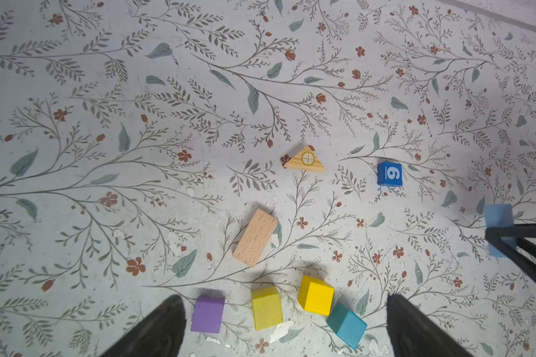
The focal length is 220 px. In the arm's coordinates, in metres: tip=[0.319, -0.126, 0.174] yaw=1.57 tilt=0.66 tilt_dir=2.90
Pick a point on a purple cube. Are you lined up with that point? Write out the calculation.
Purple cube: at (208, 311)
Spot straight below the gripper: (260, 256)
Error right in the picture ≈ -0.054 m
Error up in the picture ≈ -0.052 m
Picture right, in the arm's axes = (cos(yaw), sin(yaw)) = (cos(1.57), sin(1.57)) = (0.001, 1.000)
Picture up, in the arm's axes = (-sin(yaw), cos(yaw)) = (-1.000, 0.001)
Move = error right * picture right + error up * picture up = -0.054 * (0.001, 1.000) + (-0.052) * (-1.000, 0.001) = (0.052, -0.054) m
Target = tip + move = (0.319, -0.126) + (0.052, -0.054) = (0.371, -0.180) m
Distance to move = sqrt(0.052^2 + (-0.054)^2) = 0.075 m
Lined up (within 0.02 m)? 0.075 >= 0.02, so no
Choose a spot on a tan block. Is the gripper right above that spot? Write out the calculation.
Tan block: at (255, 237)
Spot straight below the gripper: (260, 256)
Error right in the picture ≈ -0.006 m
Error up in the picture ≈ 0.020 m
Picture right, in the arm's axes = (cos(yaw), sin(yaw)) = (cos(1.57), sin(1.57)) = (0.001, 1.000)
Picture up, in the arm's axes = (-sin(yaw), cos(yaw)) = (-1.000, 0.001)
Move = error right * picture right + error up * picture up = -0.006 * (0.001, 1.000) + 0.020 * (-1.000, 0.001) = (-0.020, -0.006) m
Target = tip + move = (0.319, -0.126) + (-0.020, -0.006) = (0.299, -0.132) m
Distance to move = sqrt((-0.020)^2 + (-0.006)^2) = 0.021 m
Lined up (within 0.02 m)? 0.021 >= 0.02, so no
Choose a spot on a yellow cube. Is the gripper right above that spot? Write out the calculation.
Yellow cube: at (316, 299)
Spot straight below the gripper: (260, 256)
Error right in the picture ≈ 0.063 m
Error up in the picture ≈ -0.045 m
Picture right, in the arm's axes = (cos(yaw), sin(yaw)) = (cos(1.57), sin(1.57)) = (0.001, 1.000)
Picture up, in the arm's axes = (-sin(yaw), cos(yaw)) = (-1.000, 0.001)
Move = error right * picture right + error up * picture up = 0.063 * (0.001, 1.000) + (-0.045) * (-1.000, 0.001) = (0.045, 0.063) m
Target = tip + move = (0.319, -0.126) + (0.045, 0.063) = (0.364, -0.063) m
Distance to move = sqrt(0.045^2 + 0.063^2) = 0.077 m
Lined up (within 0.02 m)? 0.077 >= 0.02, so no
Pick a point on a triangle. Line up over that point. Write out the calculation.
Triangle: at (304, 159)
Spot straight below the gripper: (260, 256)
Error right in the picture ≈ 0.055 m
Error up in the picture ≈ 0.113 m
Picture right, in the arm's axes = (cos(yaw), sin(yaw)) = (cos(1.57), sin(1.57)) = (0.001, 1.000)
Picture up, in the arm's axes = (-sin(yaw), cos(yaw)) = (-1.000, 0.001)
Move = error right * picture right + error up * picture up = 0.055 * (0.001, 1.000) + 0.113 * (-1.000, 0.001) = (-0.113, 0.055) m
Target = tip + move = (0.319, -0.126) + (-0.113, 0.055) = (0.206, -0.071) m
Distance to move = sqrt((-0.113)^2 + 0.055^2) = 0.126 m
Lined up already (within 0.02 m)? 0.126 >= 0.02, so no
